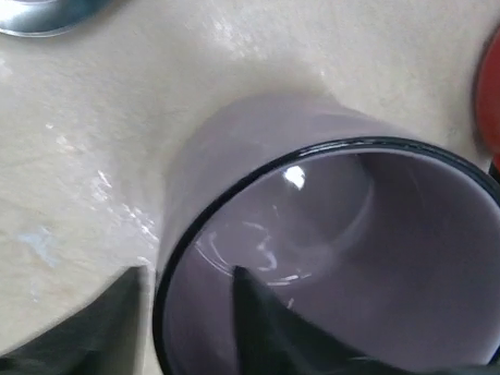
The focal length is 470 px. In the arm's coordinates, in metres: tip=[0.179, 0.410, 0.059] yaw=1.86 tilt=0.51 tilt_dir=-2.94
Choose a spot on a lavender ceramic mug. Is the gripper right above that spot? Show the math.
Lavender ceramic mug: pixel (365, 219)
Where the gripper would land: (178, 245)
Offset right in the picture ≈ 0.074 m
Offset up in the picture ≈ 0.013 m
Picture right, in the arm's axes = (cos(yaw), sin(yaw)) = (cos(1.86), sin(1.86)) = (-0.285, 0.958)
Picture up, in the arm's axes = (-sin(yaw), cos(yaw)) = (-0.958, -0.285)
Move = offset right * picture right + offset up * picture up = 0.074 * (-0.285, 0.958) + 0.013 * (-0.958, -0.285) = (-0.034, 0.067) m
New position = tip + move = (0.179, 0.410) + (-0.034, 0.067) = (0.145, 0.477) m
Distance to move = sqrt((-0.034)^2 + 0.067^2) = 0.075 m
Lined up (within 0.02 m)? 0.075 >= 0.02, so no
